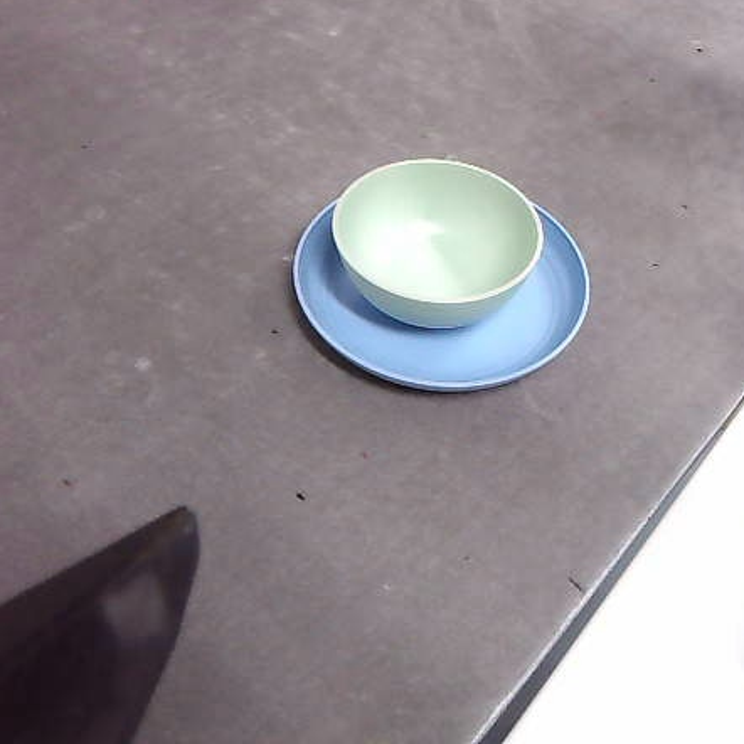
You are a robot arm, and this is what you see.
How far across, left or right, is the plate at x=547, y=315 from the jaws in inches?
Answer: right 1.7
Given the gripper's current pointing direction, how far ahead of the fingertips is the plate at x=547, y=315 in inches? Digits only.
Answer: 15.5
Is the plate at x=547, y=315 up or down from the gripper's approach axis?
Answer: down
